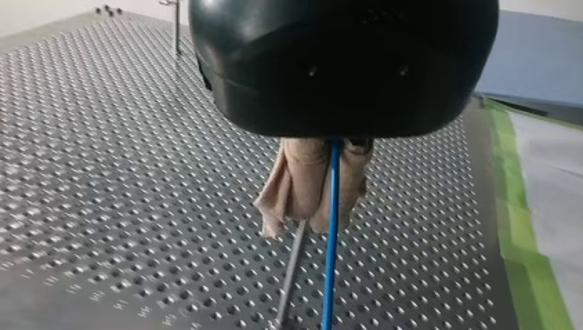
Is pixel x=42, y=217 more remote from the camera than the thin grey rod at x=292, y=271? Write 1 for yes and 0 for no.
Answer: 1
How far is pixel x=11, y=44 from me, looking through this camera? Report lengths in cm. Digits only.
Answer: 68.6
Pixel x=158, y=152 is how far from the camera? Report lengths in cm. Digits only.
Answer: 49.3
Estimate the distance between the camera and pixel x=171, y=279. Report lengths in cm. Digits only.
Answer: 34.3
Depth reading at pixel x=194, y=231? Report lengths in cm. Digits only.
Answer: 39.7
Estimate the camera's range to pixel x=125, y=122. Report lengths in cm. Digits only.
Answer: 53.8
